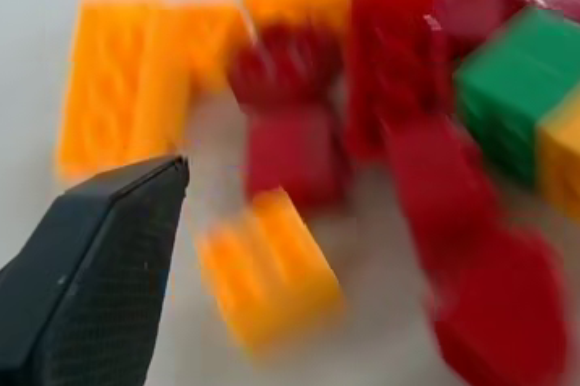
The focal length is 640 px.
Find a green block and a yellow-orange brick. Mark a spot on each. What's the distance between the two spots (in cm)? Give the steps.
Green block: at (527, 70), depth ≈ 17.1 cm
Yellow-orange brick: at (271, 281), depth ≈ 15.6 cm
Difference across the image ≈ 8.5 cm
Depth difference = 17.1 - 15.6 = 1.5 cm
Total distance = sqrt(difference across the image^2 + depth difference^2) = sqrt(8.5^2 + 1.5^2) = 8.6 cm
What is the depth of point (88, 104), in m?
0.213
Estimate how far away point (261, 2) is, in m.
0.225
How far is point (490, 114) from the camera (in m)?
0.174
